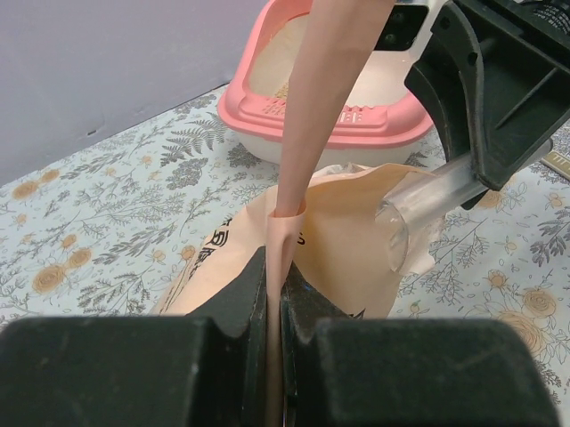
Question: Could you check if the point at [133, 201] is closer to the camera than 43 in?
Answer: Yep.

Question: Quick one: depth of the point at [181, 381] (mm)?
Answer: 34 mm.

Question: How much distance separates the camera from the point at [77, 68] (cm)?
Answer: 54.7 cm.

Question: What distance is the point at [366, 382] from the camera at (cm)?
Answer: 3.1 cm.

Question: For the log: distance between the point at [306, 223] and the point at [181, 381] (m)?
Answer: 0.095 m.

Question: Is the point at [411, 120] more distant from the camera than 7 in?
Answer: Yep.

